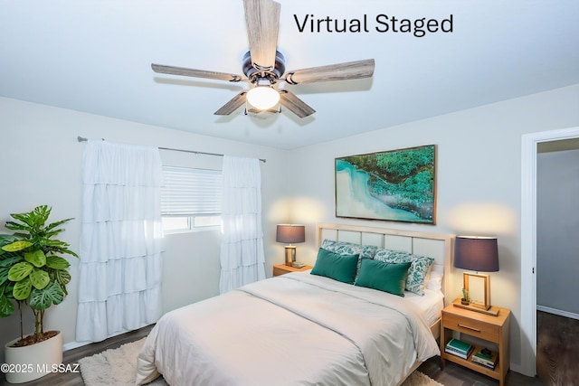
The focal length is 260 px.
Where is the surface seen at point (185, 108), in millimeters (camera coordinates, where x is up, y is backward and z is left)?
(861, -2641, 1069)

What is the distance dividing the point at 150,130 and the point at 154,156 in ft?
1.10

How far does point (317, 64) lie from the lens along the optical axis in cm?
176

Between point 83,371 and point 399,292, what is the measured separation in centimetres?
300

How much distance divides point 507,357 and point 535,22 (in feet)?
8.66

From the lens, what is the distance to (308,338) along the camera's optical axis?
177cm

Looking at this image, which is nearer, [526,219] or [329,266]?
[526,219]

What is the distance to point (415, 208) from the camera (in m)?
3.04

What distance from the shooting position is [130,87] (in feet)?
7.03

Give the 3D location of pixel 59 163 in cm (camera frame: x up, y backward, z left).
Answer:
(31, -264, 236)

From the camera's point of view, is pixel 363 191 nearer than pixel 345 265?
No

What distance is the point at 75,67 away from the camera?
183 cm

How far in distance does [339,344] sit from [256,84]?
173 cm

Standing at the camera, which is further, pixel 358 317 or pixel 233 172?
pixel 233 172

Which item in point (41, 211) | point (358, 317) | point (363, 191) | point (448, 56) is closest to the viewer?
point (448, 56)

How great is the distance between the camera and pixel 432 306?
8.09 feet

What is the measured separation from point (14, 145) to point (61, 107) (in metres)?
0.54

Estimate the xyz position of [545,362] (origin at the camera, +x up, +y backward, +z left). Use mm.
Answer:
(-1618, -2455, -2441)

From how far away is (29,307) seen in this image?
8.05 feet

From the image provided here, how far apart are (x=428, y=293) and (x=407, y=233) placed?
2.23ft

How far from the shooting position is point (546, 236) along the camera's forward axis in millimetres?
3596

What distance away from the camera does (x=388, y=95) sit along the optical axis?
2297 millimetres

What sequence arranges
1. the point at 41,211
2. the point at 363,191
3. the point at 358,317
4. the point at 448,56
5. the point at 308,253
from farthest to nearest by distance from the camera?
the point at 308,253, the point at 363,191, the point at 41,211, the point at 358,317, the point at 448,56
